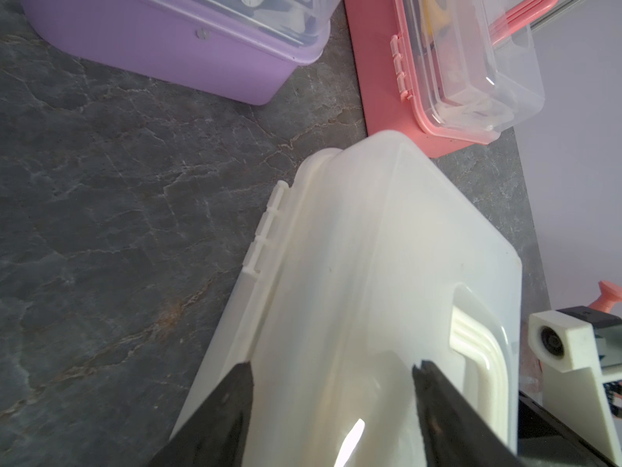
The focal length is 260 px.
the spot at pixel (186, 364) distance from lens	171 mm
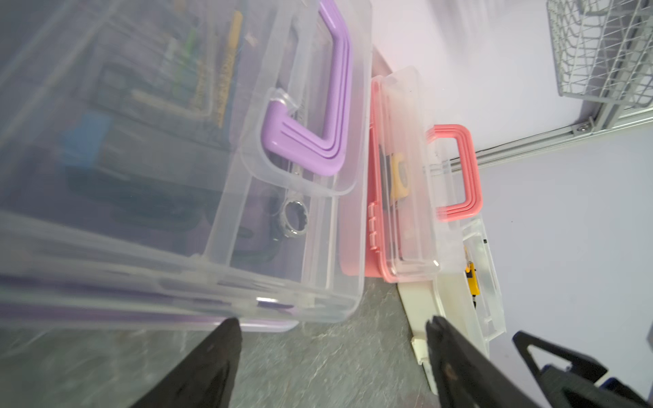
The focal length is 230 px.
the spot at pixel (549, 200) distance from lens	594 mm
